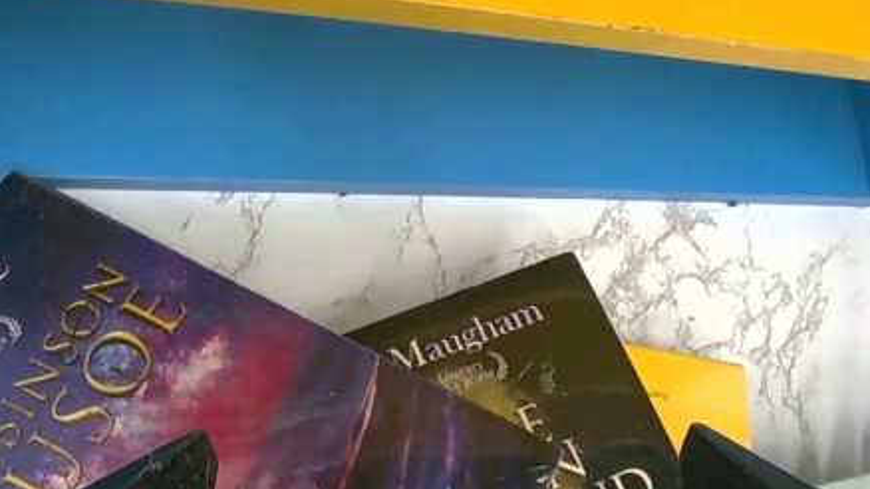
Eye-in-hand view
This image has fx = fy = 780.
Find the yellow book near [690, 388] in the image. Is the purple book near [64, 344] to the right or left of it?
Left.
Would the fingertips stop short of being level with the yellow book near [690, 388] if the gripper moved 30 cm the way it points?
No.
